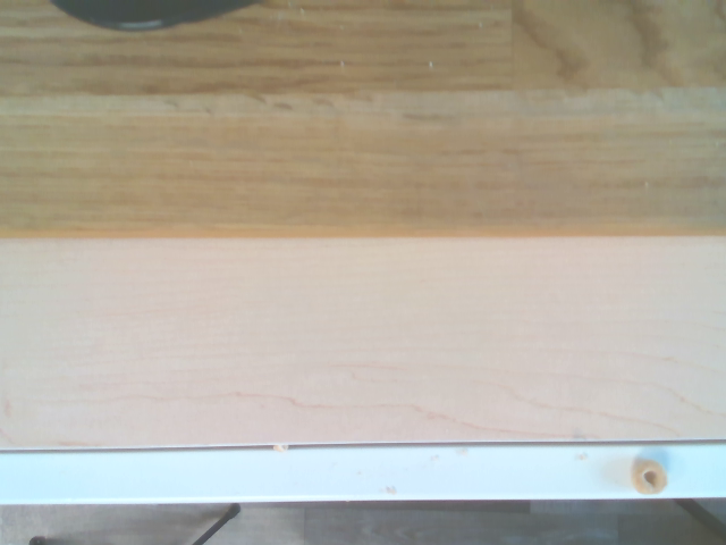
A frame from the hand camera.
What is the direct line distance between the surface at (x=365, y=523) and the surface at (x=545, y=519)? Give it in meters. approximately 0.168 m
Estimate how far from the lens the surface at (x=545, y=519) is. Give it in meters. approximately 0.649 m
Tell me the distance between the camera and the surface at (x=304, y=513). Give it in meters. approximately 0.663 m
